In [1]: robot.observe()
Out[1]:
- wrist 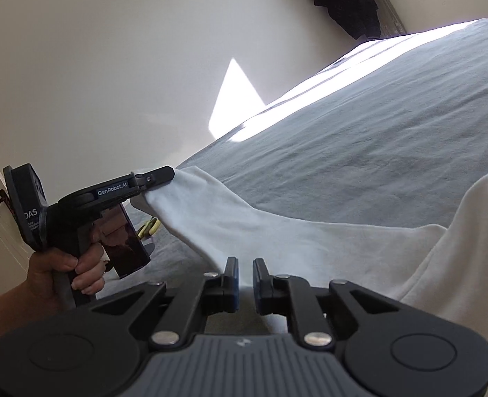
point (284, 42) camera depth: 1.732 meters.
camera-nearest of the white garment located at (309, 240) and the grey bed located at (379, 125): The white garment.
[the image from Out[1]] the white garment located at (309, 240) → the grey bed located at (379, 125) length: 0.242 meters.
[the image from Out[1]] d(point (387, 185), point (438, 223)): 0.079 meters.
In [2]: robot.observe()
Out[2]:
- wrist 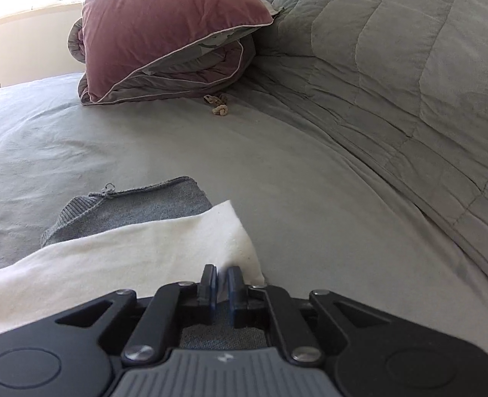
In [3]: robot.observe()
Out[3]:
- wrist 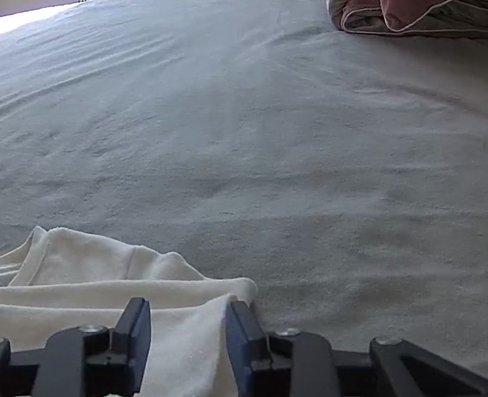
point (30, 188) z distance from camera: 0.354 meters.
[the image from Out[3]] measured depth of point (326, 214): 0.300 meters.
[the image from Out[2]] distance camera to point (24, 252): 0.215 meters.
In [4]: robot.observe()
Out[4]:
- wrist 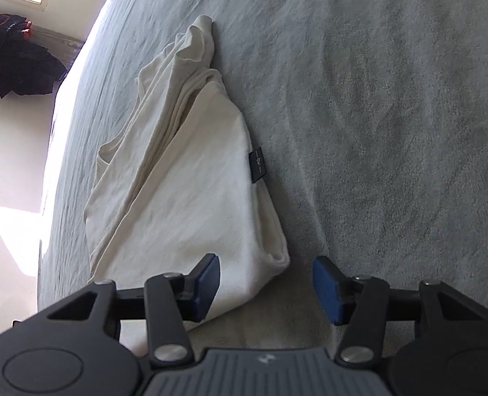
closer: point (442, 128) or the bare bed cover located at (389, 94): Point (442, 128).
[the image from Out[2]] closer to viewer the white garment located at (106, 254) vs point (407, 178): The white garment located at (106, 254).
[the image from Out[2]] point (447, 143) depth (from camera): 0.298 meters.
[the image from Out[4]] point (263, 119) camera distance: 0.201 meters.
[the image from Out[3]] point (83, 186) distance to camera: 0.353 meters.
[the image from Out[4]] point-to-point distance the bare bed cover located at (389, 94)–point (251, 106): 0.103 meters.
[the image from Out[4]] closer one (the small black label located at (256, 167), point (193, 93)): The small black label located at (256, 167).
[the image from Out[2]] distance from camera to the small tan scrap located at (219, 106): 0.588 meters.
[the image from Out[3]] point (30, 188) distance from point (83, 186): 0.048 meters.
